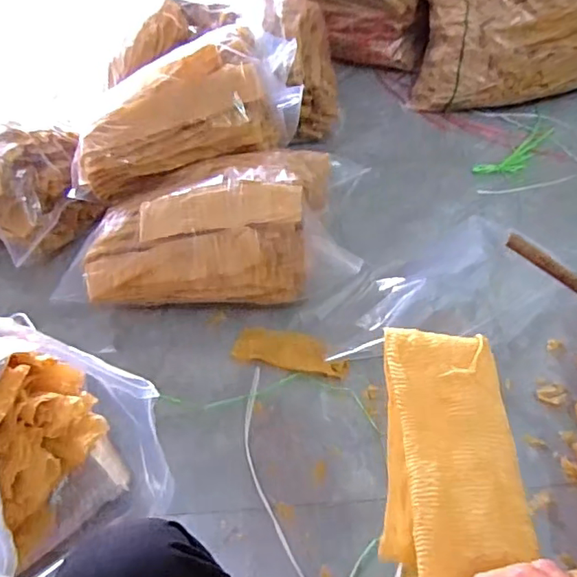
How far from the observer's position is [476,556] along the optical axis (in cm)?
33.5

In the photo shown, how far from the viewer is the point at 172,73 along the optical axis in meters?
0.971

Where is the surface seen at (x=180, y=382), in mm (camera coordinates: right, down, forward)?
(-185, 163, 932)

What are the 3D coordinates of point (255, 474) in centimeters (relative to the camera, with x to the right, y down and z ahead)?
(-4.9, 27.8, 80.7)

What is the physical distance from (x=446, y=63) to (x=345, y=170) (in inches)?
17.77

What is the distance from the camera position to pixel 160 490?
68.2 centimetres

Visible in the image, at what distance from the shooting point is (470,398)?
379mm

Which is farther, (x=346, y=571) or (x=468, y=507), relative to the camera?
(x=346, y=571)

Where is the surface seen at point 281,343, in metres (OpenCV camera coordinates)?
(-0.011, 0.094, 0.929)

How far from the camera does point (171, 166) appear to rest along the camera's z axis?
103.0 centimetres

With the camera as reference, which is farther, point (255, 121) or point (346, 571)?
point (255, 121)

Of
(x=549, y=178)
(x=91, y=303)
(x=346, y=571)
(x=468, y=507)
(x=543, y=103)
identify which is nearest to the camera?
(x=468, y=507)

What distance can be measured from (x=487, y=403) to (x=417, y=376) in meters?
0.051

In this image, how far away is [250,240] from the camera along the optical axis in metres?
0.858

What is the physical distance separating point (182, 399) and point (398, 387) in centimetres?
59.8

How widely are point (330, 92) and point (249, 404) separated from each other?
0.711m

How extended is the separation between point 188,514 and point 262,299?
34.9cm

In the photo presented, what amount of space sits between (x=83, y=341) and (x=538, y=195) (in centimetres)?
96.0

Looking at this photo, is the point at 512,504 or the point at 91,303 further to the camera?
the point at 91,303

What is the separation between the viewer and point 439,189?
4.261 ft

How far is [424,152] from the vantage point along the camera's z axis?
4.387 feet

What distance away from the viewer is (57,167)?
105.3 centimetres

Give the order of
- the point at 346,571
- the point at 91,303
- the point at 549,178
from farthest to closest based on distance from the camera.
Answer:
the point at 549,178, the point at 91,303, the point at 346,571
